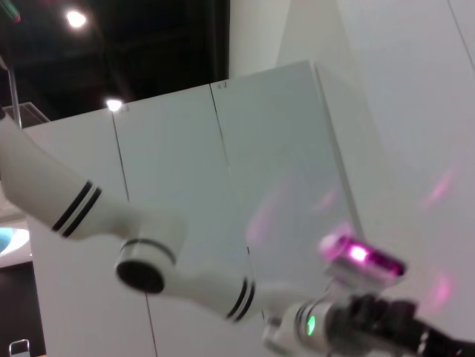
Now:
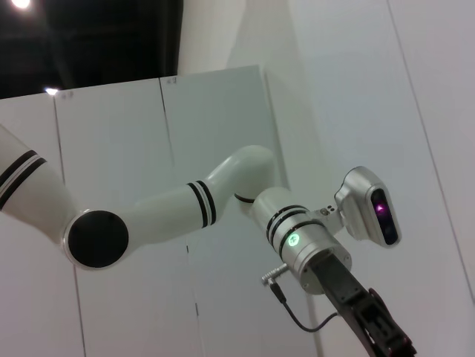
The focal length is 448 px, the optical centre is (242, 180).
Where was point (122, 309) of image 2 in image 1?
[191, 315]
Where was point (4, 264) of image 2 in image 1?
[78, 276]
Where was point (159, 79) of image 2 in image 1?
[210, 85]
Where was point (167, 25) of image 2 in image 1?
[215, 27]
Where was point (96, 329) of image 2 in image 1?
[168, 335]
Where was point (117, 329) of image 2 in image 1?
[188, 335]
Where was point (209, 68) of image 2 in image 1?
[259, 66]
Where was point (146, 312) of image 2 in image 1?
[214, 317]
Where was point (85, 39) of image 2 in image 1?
[139, 49]
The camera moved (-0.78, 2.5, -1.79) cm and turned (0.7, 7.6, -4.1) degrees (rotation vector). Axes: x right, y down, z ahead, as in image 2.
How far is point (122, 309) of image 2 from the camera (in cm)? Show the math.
Match in image 1: (191, 315)
Lens distortion: small
With the camera's turn undone = (191, 315) rotated by (-0.7, -7.6, 4.1) degrees = (119, 318)
Shift in y = 318 - 309 = 9 px, too small to triangulate
Estimated depth ≈ 151.6 cm
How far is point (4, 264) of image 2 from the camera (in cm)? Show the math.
Match in image 1: (78, 276)
Lens distortion: small
With the camera's turn undone = (78, 276) rotated by (-0.7, -7.6, 4.1) degrees = (-1, 273)
Shift in y = 273 - 264 = 9 px, too small to triangulate
Estimated depth ≈ 150.5 cm
